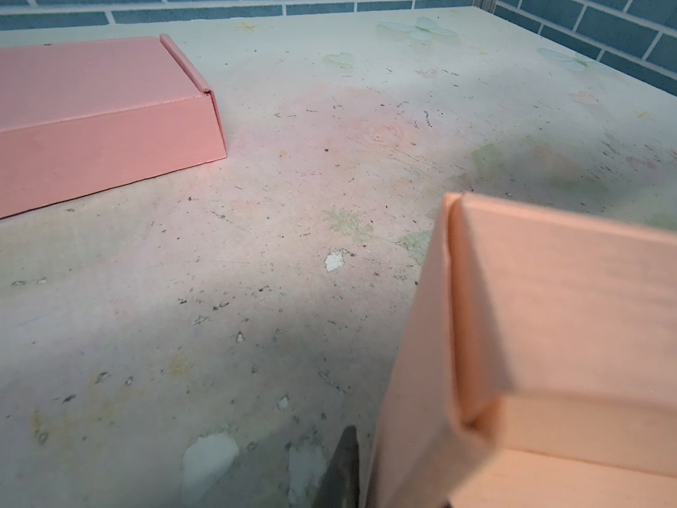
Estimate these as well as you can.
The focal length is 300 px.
If the end effector should aim straight at the peach paper box at column 80, row 117, what in-plane move is needed, in millimetres? Reply in plain English.
In the wrist camera view, aligning the jaws with the peach paper box at column 80, row 117 takes a move of 154 mm left and 80 mm up.
tcp to the peach paper box at column 80, row 117 along the approach axis, how far
In millimetres, please. Reply in plain English.
The approach depth from the fingertips to the peach paper box at column 80, row 117 is about 116 mm.
